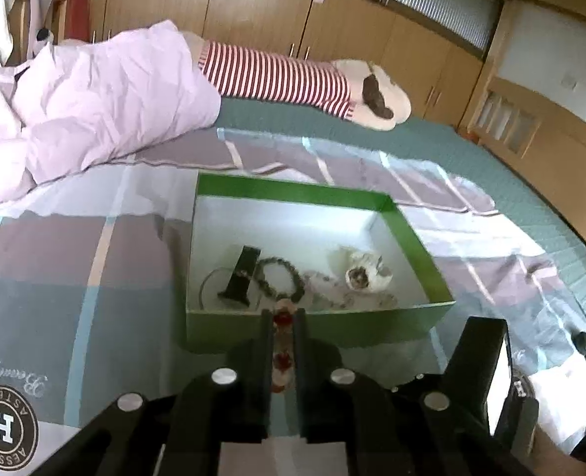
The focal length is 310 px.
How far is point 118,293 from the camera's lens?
0.915 ft

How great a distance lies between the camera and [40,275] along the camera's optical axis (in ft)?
0.838

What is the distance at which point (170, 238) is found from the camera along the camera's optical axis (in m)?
0.359

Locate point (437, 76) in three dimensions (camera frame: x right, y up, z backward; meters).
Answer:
(0.737, 0.812, -1.260)

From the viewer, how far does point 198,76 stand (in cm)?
55.9

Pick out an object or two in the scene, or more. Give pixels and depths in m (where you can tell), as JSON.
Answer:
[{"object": "checked sheet", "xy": [33, 283], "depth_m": 0.245}, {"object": "dark bead bracelet", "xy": [276, 273]}, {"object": "black strap", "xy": [241, 268], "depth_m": 0.311}, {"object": "pale pouch", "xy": [362, 270], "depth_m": 0.351}, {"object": "red-striped pillow", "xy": [281, 75], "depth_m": 0.875}, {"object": "crumpled pink duvet", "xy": [83, 110], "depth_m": 0.379}]

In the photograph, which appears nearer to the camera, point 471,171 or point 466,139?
point 471,171

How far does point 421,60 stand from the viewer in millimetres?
1182

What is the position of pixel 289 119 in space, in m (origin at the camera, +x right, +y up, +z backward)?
(-0.007, 0.328, -0.804)

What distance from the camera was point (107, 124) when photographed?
15.99 inches

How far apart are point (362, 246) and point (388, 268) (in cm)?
7.1

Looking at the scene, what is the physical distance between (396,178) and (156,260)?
556 millimetres

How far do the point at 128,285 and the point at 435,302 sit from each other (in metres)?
0.345

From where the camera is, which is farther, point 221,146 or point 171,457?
point 221,146

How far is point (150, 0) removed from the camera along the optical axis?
28.95 inches

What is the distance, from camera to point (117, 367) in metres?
0.221

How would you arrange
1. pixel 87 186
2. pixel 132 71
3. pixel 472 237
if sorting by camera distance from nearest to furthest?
pixel 87 186 < pixel 132 71 < pixel 472 237

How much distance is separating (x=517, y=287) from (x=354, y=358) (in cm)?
41.6
